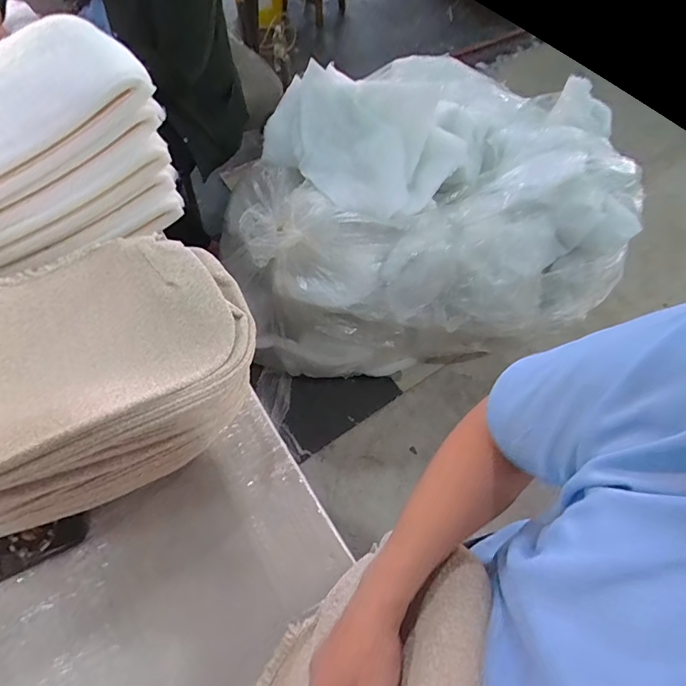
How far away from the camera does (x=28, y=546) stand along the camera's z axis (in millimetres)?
570

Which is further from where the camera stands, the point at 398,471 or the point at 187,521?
the point at 398,471

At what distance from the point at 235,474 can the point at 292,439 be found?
765 millimetres

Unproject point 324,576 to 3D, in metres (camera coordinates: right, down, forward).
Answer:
(-0.024, 0.312, 0.583)

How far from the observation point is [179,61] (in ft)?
3.612

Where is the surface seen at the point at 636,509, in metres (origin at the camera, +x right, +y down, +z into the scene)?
(0.150, 0.086, 0.223)

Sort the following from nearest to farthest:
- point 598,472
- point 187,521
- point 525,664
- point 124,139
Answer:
point 598,472 < point 525,664 < point 187,521 < point 124,139

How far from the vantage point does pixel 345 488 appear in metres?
1.360

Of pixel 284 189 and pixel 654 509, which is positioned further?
pixel 284 189

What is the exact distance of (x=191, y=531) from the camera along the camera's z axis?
0.594 meters

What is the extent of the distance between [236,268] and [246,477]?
0.982m

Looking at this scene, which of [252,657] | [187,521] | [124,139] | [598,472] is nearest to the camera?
[598,472]

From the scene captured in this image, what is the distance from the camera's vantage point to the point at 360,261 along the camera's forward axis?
3.533 ft

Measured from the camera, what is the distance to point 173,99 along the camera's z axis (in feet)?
3.957

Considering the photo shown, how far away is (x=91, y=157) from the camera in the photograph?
2.203 feet

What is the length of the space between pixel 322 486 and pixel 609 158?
3.892 ft

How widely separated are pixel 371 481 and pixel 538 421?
1.109m

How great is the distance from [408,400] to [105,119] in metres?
1.100

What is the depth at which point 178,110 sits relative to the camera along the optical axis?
4.028 ft

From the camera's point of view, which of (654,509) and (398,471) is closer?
(654,509)

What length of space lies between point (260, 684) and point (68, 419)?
1.255ft

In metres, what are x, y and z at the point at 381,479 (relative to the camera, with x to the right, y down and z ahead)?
(0.123, 0.431, 1.379)

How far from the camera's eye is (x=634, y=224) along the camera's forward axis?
118.7cm
